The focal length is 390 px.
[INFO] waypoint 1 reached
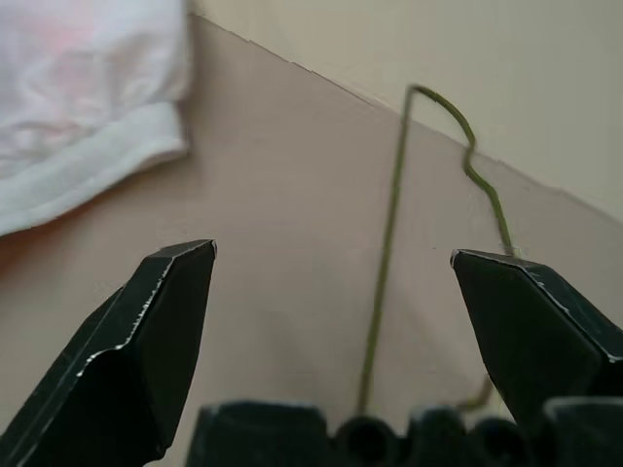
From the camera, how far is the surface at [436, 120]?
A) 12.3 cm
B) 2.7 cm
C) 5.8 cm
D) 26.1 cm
D
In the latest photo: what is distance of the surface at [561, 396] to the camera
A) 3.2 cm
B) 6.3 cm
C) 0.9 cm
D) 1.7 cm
B
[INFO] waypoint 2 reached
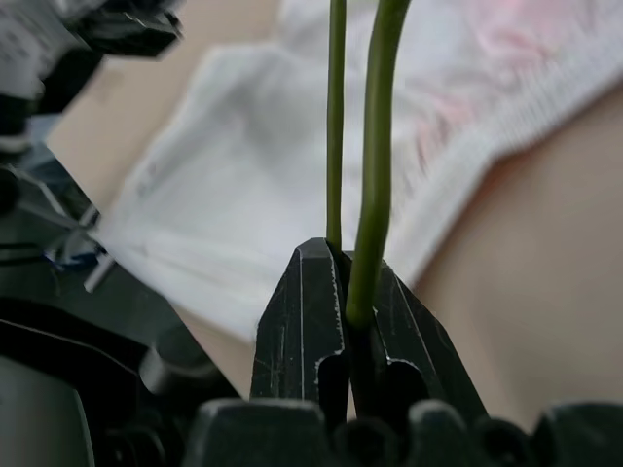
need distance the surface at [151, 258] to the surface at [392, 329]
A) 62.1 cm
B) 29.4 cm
B
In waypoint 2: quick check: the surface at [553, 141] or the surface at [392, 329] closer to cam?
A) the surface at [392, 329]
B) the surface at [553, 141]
A
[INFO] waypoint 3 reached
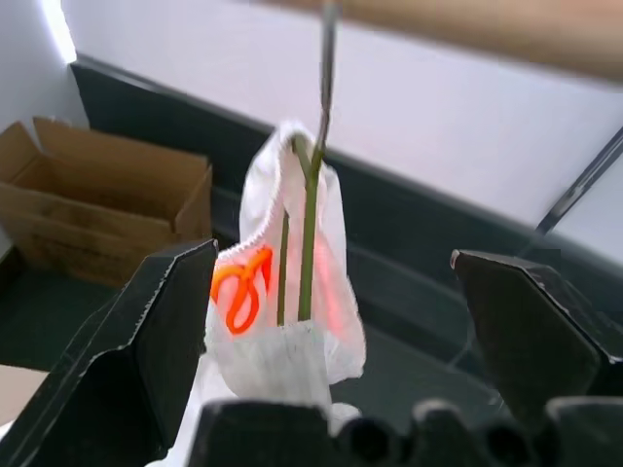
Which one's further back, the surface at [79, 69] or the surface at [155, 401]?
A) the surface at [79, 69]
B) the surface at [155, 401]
A
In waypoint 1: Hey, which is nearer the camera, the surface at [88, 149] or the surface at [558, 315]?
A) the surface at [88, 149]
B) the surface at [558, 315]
B
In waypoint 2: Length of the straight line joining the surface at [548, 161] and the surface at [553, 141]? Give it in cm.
1.1 cm
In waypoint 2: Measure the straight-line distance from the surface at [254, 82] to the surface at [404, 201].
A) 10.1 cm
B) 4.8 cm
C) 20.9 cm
C
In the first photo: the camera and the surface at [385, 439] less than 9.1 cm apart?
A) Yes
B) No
A
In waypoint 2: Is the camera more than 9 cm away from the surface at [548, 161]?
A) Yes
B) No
A
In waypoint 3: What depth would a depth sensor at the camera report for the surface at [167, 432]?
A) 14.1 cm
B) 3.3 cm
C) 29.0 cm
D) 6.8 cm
D
